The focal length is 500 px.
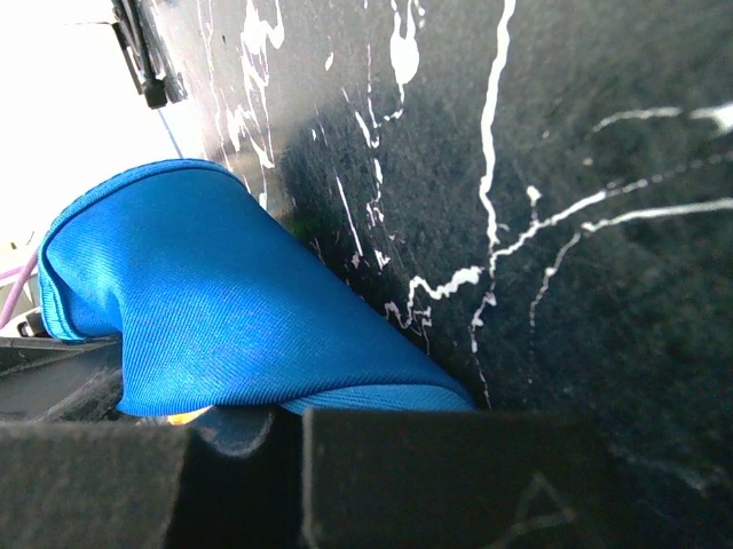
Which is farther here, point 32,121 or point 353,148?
point 32,121

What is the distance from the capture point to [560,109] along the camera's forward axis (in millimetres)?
43

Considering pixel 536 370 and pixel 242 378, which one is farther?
pixel 242 378

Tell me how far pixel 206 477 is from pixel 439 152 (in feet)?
0.15

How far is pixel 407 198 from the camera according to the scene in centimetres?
7.6

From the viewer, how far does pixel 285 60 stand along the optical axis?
3.89 inches

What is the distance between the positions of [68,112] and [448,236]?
0.60m

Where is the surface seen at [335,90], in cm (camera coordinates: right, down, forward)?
(-0.5, -3.1, 8.4)

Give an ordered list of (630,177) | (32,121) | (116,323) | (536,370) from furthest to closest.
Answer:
1. (32,121)
2. (116,323)
3. (536,370)
4. (630,177)

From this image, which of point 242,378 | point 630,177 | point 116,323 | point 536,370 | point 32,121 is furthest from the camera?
point 32,121

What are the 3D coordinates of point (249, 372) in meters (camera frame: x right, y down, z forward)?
(-0.020, 0.017, 0.085)

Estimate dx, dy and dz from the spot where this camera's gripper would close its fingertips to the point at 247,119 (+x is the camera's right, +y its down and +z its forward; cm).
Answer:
(-1.9, -6.7, 0.2)

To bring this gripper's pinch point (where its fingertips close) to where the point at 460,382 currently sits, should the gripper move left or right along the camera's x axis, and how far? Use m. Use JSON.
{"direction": "right", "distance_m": 0.034}

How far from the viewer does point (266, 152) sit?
5.71 inches

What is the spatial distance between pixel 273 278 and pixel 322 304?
0.040 ft

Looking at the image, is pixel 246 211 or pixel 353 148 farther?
pixel 246 211

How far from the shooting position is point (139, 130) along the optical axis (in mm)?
600

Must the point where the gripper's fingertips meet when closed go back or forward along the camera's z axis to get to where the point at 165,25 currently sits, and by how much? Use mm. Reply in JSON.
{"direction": "forward", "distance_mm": 69}

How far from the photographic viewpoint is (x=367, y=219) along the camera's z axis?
9.4 centimetres

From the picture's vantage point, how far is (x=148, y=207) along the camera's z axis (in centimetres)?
11.3

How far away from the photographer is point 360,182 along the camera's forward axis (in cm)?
9.0

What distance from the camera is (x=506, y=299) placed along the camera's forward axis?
63 millimetres

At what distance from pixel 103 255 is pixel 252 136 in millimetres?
65

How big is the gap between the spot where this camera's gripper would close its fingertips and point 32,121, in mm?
538

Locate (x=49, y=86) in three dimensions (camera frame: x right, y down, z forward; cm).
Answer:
(-33.0, -19.7, 49.4)

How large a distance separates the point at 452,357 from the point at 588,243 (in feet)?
0.14
